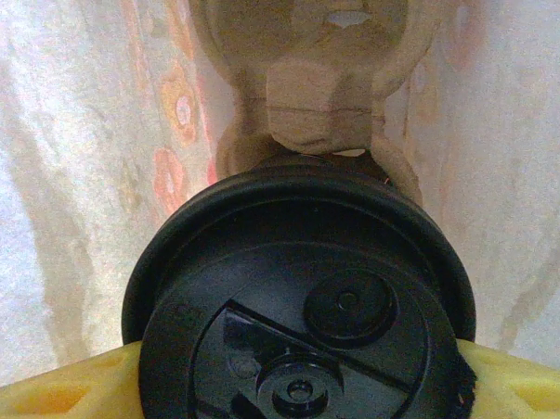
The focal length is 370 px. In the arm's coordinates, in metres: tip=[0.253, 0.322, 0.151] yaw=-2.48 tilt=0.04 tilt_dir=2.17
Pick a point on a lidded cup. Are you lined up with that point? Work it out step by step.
Lidded cup: pixel (302, 315)
Spot straight below the gripper: (298, 361)
Gap right in the picture ~ 0.001 m
Gap up in the picture ~ 0.021 m
Picture right, in the arm's axes = (cos(yaw), sin(yaw)) = (cos(-2.48), sin(-2.48)) = (-0.789, -0.614)
Picture up, in the arm's axes = (-sin(yaw), cos(yaw)) = (0.614, -0.789)
Move = gap right * picture right + gap up * picture up = 0.001 * (-0.789, -0.614) + 0.021 * (0.614, -0.789) = (0.012, -0.017) m
Goal = tip + move = (0.253, 0.322) + (0.012, -0.017) = (0.265, 0.305) m
Distance to move = sqrt(0.012**2 + (-0.017)**2) = 0.021 m
Lined up (within 0.02 m)? 0.021 >= 0.02, so no
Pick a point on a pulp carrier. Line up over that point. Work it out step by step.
Pulp carrier: pixel (320, 83)
Spot straight below the gripper: (298, 361)
Gap right in the picture ~ 0.008 m
Gap up in the picture ~ 0.059 m
Picture right, in the arm's axes = (cos(yaw), sin(yaw)) = (cos(-2.48), sin(-2.48)) = (-0.789, -0.614)
Picture up, in the arm's axes = (-sin(yaw), cos(yaw)) = (0.614, -0.789)
Move = gap right * picture right + gap up * picture up = 0.008 * (-0.789, -0.614) + 0.059 * (0.614, -0.789) = (0.030, -0.051) m
Goal = tip + move = (0.253, 0.322) + (0.030, -0.051) = (0.283, 0.271) m
Distance to move = sqrt(0.030**2 + (-0.051)**2) = 0.059 m
Lined up before moving (within 0.02 m)? 0.059 >= 0.02, so no
